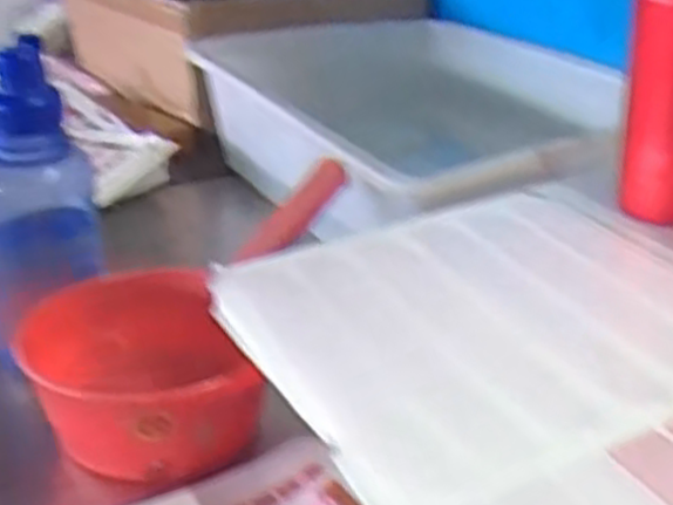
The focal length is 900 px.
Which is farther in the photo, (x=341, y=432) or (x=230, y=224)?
(x=230, y=224)

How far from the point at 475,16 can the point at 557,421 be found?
3.483 ft

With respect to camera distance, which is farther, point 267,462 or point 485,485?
point 267,462

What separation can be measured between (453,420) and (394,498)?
0.064 meters

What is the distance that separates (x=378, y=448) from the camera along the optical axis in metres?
0.452

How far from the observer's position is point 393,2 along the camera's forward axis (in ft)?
4.537

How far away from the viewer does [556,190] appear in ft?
2.553

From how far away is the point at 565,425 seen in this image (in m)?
0.457

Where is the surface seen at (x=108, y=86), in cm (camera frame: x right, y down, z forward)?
(-36.9, -27.0, 150.6)

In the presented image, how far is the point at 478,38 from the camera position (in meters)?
1.414

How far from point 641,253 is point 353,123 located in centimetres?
80.9

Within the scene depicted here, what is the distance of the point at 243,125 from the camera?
1.130 meters

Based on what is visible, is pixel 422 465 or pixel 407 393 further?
pixel 407 393

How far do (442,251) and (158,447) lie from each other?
24.6cm

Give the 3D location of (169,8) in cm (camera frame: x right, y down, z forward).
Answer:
(-23.0, -33.7, 127.7)

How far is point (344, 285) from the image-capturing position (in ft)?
2.050

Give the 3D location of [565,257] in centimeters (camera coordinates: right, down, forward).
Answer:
(16.7, 0.3, 64.6)

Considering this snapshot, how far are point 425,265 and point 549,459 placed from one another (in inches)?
9.53

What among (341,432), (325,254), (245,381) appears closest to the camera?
(341,432)

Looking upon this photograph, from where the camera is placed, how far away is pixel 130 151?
1093 millimetres

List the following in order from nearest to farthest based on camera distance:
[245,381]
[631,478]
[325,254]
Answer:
[631,478]
[245,381]
[325,254]

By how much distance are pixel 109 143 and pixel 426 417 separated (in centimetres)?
75.4

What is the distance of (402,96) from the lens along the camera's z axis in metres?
1.411
